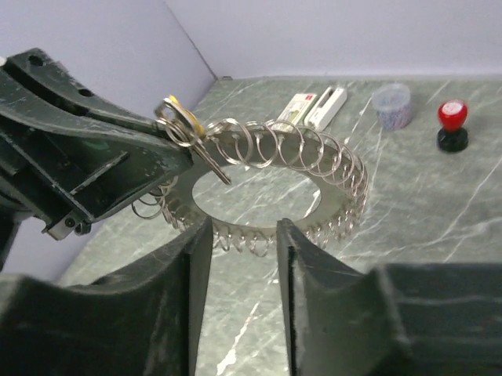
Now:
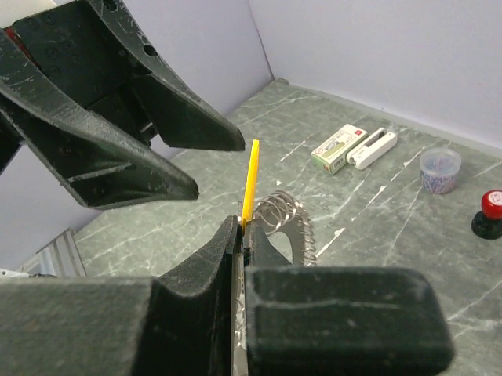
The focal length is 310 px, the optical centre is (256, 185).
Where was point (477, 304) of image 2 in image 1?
[464, 213]
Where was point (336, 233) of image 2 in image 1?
[314, 195]
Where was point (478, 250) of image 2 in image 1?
[450, 165]
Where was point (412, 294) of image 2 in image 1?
on the gripper
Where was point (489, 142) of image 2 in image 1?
[429, 70]
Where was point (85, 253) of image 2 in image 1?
hidden
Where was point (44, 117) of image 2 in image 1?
moved
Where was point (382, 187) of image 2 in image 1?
[346, 140]
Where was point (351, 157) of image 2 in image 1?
[308, 121]
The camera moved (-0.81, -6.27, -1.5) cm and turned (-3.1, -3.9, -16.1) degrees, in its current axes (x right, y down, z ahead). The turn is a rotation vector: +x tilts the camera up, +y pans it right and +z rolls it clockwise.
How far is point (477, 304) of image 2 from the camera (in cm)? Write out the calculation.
In image 1: (464, 213)
Lens distortion: small
With the camera's turn undone = (464, 213) rotated by (3.1, 3.9, 16.1) degrees = (479, 259)
Shift in y = 259 − 304 = -45 px
Pixels from centre = 259 − 185 = 74 px
Depth = (focal length × move down − pixels from centre × move ahead) / shift = (310 × (-6.27) − 74 × (-1.5)) / (-45) = (-1943.7 − (-111)) / (-45) = -1832.7 / (-45) = 40.7 cm
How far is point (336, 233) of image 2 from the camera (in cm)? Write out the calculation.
In image 1: (314, 195)
Lens distortion: small
With the camera's turn undone = (314, 195) rotated by (3.1, 3.9, 16.1) degrees = (333, 197)
Shift in y = 197 − 233 = -36 px
Pixels from centre = 197 − 185 = 12 px
Depth = (focal length × move down − pixels from centre × move ahead) / shift = (310 × (-6.27) − 12 × (-1.5)) / (-36) = (-1943.7 − (-18)) / (-36) = -1925.7 / (-36) = 53.5 cm
